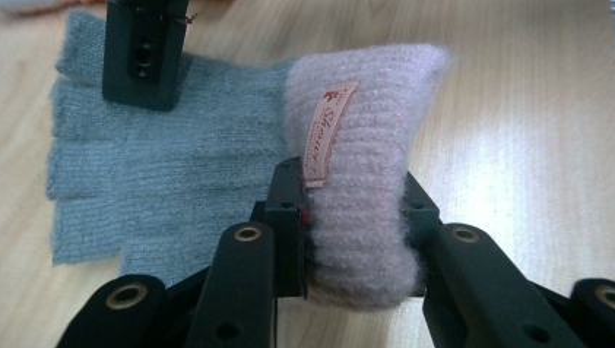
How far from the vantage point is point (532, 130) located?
0.483ft

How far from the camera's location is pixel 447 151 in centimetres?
14.8

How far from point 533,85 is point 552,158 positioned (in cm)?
4.0

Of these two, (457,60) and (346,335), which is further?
(457,60)

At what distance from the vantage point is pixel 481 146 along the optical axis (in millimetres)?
147

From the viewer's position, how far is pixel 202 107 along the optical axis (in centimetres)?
13.5

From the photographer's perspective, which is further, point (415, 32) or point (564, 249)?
point (415, 32)

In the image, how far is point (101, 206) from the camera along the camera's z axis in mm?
120

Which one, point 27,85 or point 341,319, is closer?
point 341,319

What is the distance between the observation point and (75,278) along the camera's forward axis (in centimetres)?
14.7

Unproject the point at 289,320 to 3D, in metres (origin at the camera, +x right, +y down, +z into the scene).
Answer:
(-0.007, 0.060, 0.128)

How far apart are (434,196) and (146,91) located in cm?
12.1

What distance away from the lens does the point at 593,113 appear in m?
0.147

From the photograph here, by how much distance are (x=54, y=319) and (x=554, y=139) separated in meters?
0.241

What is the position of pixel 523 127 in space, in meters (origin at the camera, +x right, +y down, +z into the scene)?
(0.102, -0.022, 0.148)

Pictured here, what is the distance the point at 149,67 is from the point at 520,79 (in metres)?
0.168

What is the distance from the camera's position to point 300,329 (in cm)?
12.6
